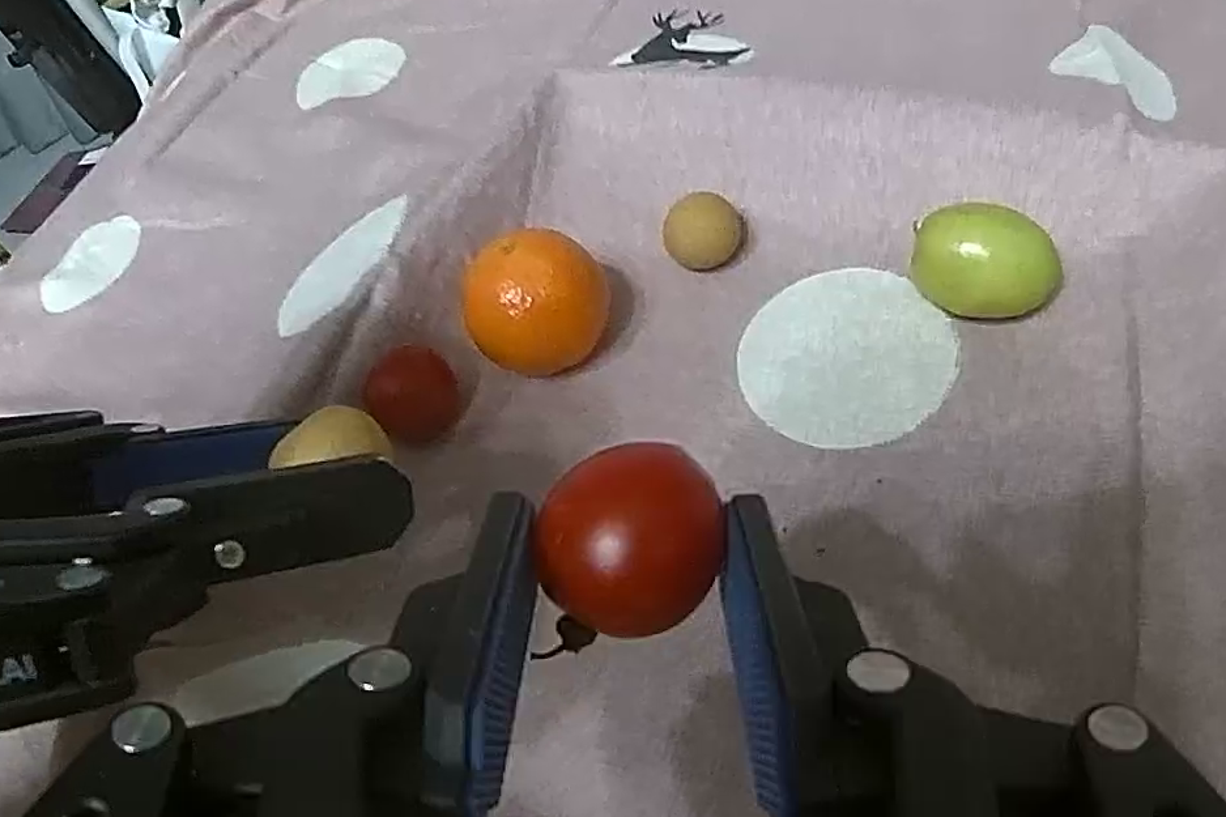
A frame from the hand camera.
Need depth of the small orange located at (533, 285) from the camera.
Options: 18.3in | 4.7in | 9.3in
9.3in
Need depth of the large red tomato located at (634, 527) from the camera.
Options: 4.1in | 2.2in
4.1in
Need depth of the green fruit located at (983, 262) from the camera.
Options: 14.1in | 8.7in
8.7in
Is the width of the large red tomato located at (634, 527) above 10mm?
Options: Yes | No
Yes
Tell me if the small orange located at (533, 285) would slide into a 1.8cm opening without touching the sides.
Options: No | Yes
No
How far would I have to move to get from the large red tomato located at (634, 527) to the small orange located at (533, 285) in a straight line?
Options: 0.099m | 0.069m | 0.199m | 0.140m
0.140m
